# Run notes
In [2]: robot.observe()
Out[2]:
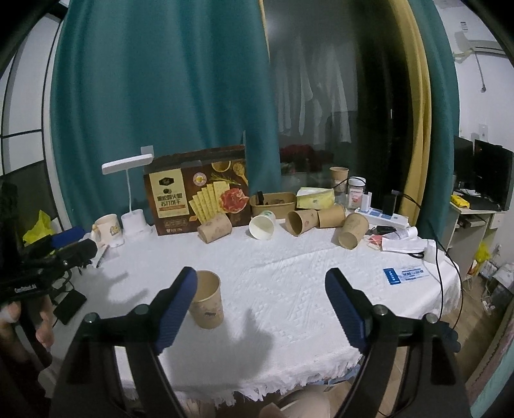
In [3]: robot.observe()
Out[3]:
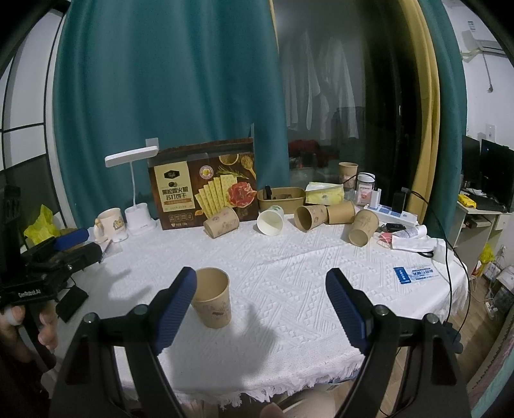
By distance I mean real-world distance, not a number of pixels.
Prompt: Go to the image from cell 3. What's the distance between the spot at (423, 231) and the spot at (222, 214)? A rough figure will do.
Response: That's roughly 0.60 m.

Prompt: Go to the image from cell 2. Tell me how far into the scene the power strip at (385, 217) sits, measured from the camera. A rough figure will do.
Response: 0.56 m.

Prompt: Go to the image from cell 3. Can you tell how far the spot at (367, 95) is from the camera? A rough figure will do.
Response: Estimated at 1.02 m.

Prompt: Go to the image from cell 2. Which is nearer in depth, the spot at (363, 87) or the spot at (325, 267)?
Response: That's the spot at (325, 267).

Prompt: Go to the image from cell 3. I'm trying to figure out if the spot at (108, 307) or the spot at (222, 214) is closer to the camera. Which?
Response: the spot at (108, 307)

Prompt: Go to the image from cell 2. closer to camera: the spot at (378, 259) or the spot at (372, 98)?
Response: That's the spot at (378, 259).

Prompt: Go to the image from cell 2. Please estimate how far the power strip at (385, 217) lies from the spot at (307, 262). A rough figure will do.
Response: Best guess: 0.33 m.

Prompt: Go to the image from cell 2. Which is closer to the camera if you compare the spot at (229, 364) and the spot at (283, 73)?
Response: The spot at (229, 364), by the look of it.

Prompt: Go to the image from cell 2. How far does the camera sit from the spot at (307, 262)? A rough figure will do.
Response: The depth is 0.46 m.

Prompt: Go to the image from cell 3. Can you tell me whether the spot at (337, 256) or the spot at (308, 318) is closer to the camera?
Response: That's the spot at (308, 318).

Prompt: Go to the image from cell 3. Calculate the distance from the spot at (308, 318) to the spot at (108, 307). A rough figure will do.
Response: About 0.41 m, straight-line.

